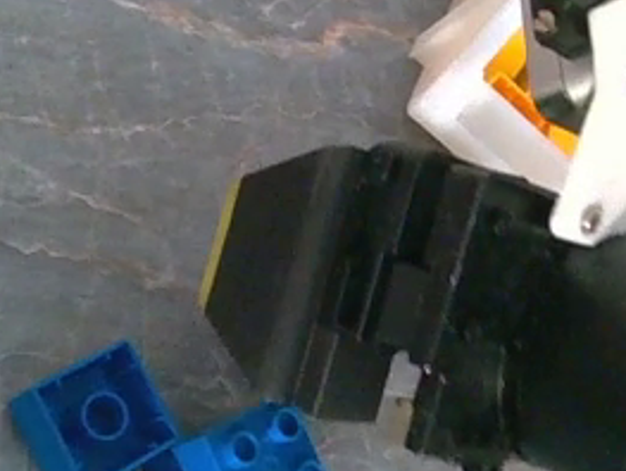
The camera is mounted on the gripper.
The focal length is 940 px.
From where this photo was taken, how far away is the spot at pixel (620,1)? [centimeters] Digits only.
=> 20.2
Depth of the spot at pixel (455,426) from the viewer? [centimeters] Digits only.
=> 19.5
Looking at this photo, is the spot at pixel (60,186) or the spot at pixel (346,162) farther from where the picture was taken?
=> spot at pixel (60,186)
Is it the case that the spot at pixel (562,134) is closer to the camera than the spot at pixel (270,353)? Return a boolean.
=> False
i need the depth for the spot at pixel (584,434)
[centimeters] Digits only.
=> 18.5
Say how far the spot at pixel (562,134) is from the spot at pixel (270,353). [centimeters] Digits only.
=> 23.4
